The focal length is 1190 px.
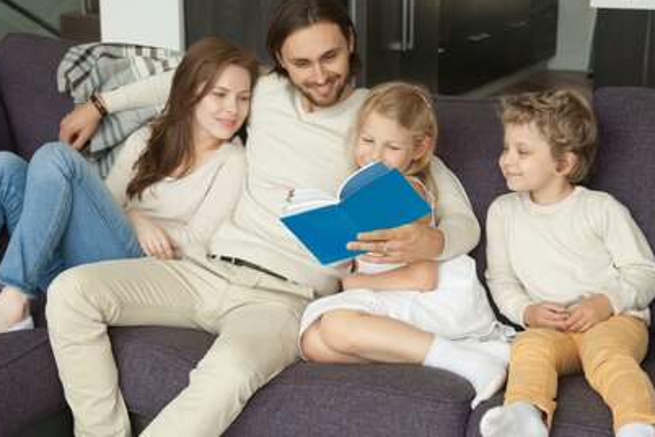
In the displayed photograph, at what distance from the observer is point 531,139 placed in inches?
91.7

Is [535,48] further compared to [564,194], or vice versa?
[535,48]

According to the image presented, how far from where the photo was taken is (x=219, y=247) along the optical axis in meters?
2.52

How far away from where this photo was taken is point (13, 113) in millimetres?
3053

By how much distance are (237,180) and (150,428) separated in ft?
2.22

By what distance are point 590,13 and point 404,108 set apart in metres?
6.59

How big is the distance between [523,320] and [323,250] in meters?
0.44

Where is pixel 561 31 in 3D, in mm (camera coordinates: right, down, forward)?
(1709, -1364, 8711)

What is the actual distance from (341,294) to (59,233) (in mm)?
609

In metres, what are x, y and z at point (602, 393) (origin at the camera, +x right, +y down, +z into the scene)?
(0.47, 0.30, 2.04)

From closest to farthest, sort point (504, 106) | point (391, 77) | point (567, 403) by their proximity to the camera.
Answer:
1. point (567, 403)
2. point (504, 106)
3. point (391, 77)

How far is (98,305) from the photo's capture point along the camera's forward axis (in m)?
2.30

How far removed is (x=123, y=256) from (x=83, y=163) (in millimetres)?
234

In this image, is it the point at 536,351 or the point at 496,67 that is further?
the point at 496,67

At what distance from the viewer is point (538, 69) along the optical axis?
8549 millimetres

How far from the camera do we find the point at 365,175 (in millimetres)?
2115

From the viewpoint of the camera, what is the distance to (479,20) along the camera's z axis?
7225 millimetres

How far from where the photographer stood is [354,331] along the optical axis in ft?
7.24

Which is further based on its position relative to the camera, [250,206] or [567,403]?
[250,206]

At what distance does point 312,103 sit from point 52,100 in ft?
2.69

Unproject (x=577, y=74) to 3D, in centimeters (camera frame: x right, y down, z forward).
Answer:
(178, -103, 849)

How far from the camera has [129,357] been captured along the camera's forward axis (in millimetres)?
2318

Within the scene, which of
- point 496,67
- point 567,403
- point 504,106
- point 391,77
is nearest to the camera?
point 567,403
